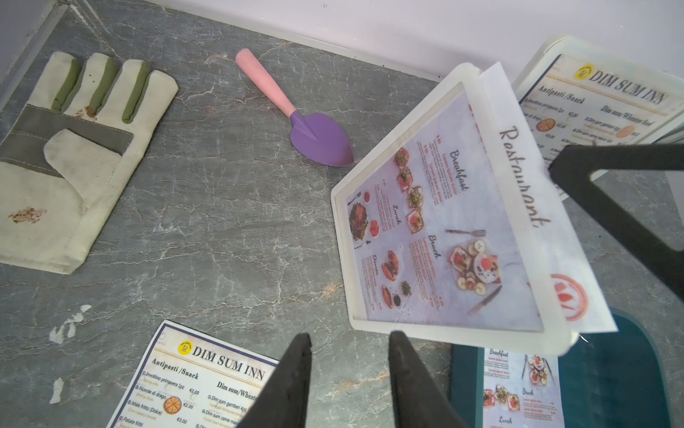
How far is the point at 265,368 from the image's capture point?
0.264m

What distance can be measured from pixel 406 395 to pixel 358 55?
0.474 m

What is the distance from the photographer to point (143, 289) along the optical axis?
0.263m

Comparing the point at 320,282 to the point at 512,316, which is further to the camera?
the point at 320,282

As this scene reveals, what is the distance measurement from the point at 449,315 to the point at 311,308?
17.2 centimetres

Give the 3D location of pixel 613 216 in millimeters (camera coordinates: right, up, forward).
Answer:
(106, -2, 94)

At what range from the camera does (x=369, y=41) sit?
43.5cm

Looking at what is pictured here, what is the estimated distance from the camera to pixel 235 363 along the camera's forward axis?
0.854 ft

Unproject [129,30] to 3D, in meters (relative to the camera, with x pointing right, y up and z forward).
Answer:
(-0.315, 0.246, 0.349)

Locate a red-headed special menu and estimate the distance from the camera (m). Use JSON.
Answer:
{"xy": [440, 237], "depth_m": 0.177}

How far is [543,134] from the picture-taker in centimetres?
25.1

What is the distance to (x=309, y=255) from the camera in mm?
310

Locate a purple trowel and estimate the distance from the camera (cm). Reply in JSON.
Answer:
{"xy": [317, 139], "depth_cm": 35.1}

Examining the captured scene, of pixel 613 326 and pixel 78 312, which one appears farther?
pixel 78 312

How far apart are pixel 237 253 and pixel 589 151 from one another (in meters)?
0.312

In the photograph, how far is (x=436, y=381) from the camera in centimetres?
29.8

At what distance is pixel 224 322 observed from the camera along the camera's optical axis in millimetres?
270

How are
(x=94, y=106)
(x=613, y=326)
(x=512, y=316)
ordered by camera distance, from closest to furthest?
(x=613, y=326)
(x=512, y=316)
(x=94, y=106)

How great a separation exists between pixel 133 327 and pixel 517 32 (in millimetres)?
665
